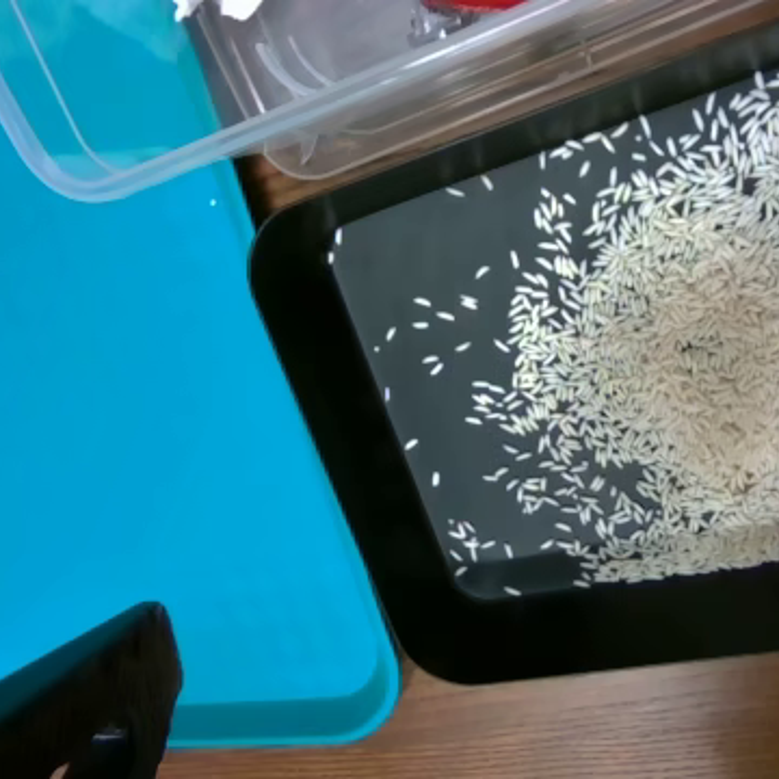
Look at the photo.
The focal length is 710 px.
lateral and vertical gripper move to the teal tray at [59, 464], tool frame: Left: 204 millimetres, down: 101 millimetres
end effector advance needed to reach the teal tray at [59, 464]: 215 millimetres
